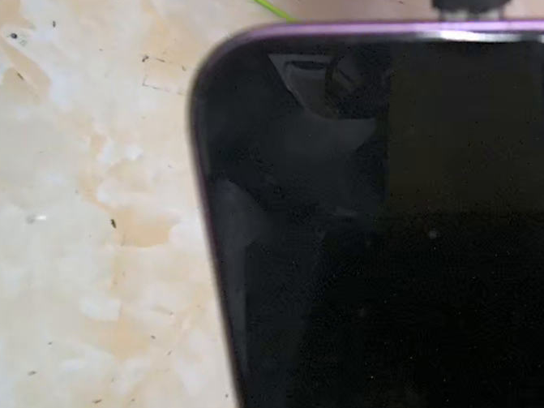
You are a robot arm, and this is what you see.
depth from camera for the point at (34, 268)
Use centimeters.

It's 23.0cm away.

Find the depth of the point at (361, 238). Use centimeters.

The camera is 7.7cm from the point at (361, 238).

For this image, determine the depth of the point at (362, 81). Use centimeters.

About 7.1cm from the camera.

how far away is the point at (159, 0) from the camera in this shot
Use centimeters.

It's roughly 26.5cm from the lens.

